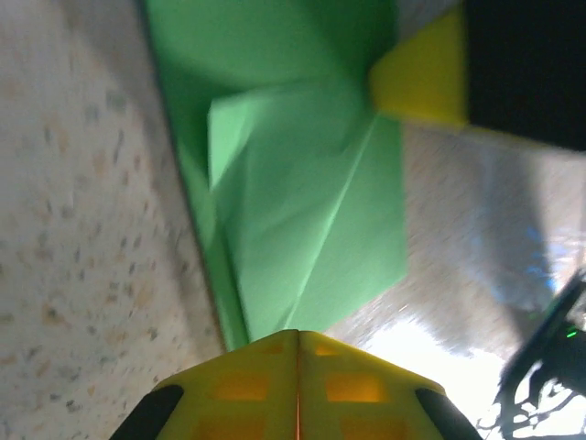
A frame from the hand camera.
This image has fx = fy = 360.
At what distance from the camera does pixel <214, 203> appear (m)? Digits only.
0.103
Who's closer to the camera, pixel <469, 62> or pixel <26, 157>?
pixel <26, 157>
From the camera, how far is pixel <162, 341> (m)? Digits only.
0.100
How far into the scene is pixel <298, 152>, counting from the camera (m)? Digits only.
0.118
Say how far pixel <49, 382> is from pixel <214, 203>. Measure in m. Digits only.
0.059
Give me the range from the camera to pixel <49, 382>. Measure in m. Digits only.
0.084
Checking: how far is pixel <469, 62> from pixel <162, 341> (m)? Digits only.
0.118
